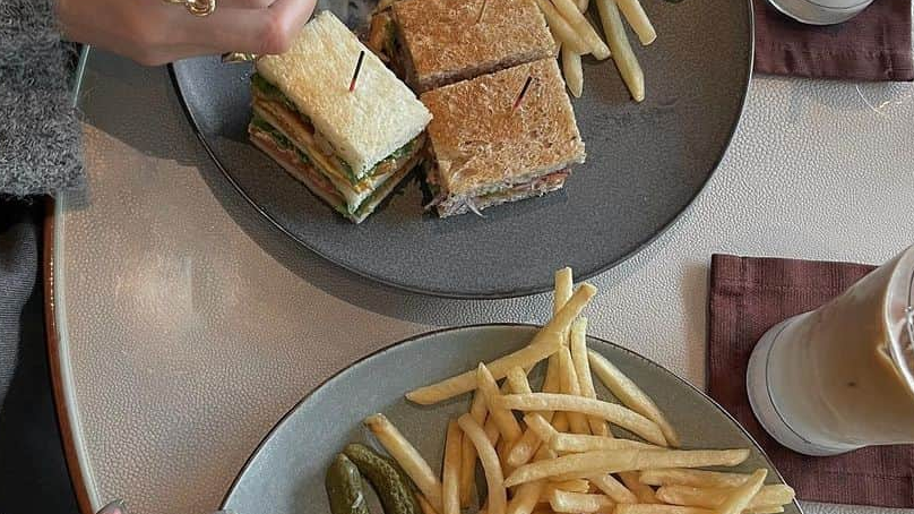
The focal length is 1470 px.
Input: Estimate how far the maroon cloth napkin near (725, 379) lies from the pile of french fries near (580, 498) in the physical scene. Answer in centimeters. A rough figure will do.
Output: 9 cm
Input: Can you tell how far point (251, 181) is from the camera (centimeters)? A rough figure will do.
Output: 61 cm
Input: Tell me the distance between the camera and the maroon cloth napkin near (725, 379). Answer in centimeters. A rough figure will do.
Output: 63 cm
